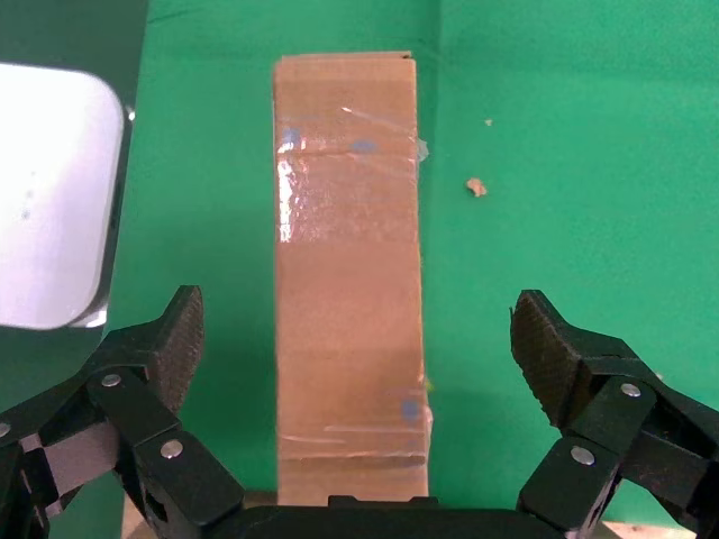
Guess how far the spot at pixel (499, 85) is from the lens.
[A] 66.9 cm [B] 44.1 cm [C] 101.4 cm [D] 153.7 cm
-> B
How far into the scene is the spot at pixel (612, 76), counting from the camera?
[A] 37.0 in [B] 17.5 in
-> B
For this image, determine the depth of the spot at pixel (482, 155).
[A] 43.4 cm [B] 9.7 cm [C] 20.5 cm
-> A
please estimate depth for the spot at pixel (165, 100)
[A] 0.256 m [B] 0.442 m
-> B
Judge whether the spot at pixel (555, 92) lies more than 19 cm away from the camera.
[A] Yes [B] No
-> A
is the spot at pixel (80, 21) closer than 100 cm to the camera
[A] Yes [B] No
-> A
